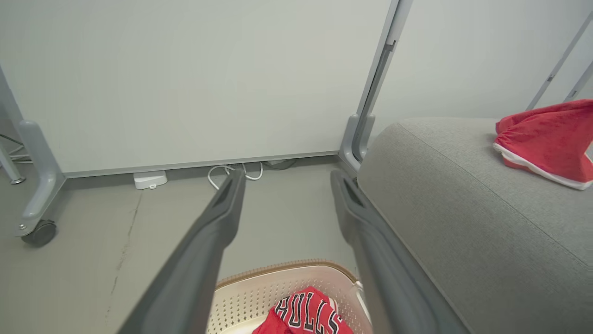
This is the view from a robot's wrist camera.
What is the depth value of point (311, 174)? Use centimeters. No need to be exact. around 91 cm
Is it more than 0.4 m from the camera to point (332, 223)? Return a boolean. true
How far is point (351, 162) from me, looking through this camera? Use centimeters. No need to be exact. around 91 cm
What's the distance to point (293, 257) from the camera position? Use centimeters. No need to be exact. around 60 cm
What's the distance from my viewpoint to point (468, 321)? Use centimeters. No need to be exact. around 39 cm
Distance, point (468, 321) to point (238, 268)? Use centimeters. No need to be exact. around 48 cm
